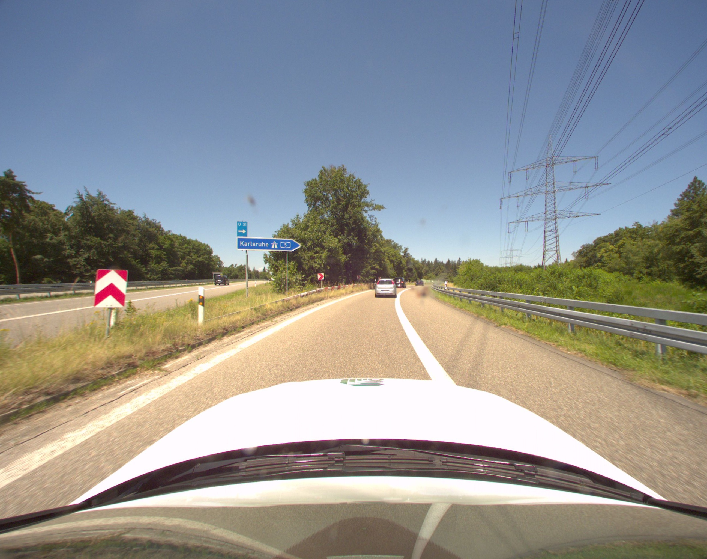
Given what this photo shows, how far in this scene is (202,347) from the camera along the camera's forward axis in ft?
18.2

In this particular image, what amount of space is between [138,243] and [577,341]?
310 feet

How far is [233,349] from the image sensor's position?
536cm

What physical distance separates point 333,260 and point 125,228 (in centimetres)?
6178

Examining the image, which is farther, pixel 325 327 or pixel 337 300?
pixel 337 300

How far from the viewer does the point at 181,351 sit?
512 centimetres

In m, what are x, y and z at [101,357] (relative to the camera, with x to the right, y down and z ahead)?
(-3.82, 1.16, 3.93)

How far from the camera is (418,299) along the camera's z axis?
18140mm

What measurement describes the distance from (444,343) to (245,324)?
5.53 meters

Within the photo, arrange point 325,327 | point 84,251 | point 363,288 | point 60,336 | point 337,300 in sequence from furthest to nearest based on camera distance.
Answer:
point 84,251 > point 363,288 > point 337,300 > point 325,327 > point 60,336

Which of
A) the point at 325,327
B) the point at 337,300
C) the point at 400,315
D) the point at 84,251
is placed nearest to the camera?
the point at 325,327

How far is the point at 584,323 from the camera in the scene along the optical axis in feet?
18.9

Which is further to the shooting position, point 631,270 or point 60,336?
point 631,270

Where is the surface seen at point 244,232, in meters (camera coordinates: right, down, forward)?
(-7.28, -2.83, 16.90)

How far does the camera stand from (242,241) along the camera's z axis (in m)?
16.9

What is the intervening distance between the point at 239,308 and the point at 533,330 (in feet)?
28.9

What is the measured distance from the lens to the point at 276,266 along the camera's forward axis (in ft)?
70.0

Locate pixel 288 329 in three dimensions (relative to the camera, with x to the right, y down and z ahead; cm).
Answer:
(-198, 144, 744)

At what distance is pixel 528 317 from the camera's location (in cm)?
841

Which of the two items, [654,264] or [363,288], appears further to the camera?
[654,264]

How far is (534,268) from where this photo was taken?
4563cm

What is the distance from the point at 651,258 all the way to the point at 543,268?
31606mm

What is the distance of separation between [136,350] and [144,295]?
1781 centimetres
